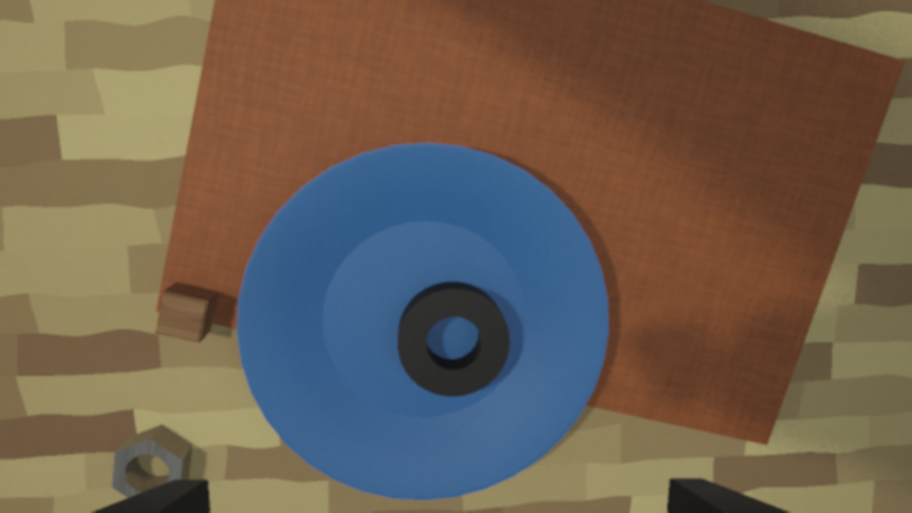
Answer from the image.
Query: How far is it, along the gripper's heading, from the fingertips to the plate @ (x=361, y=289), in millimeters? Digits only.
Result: 272
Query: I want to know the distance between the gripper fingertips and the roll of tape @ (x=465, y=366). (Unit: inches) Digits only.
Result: 10.5
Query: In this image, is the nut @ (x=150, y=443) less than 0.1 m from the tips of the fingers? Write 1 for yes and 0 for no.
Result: 0
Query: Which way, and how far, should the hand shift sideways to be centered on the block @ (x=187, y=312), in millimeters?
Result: left: 139
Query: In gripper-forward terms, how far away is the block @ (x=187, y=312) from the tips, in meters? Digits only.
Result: 0.246
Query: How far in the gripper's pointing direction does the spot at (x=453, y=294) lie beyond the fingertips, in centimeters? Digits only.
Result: 25.5
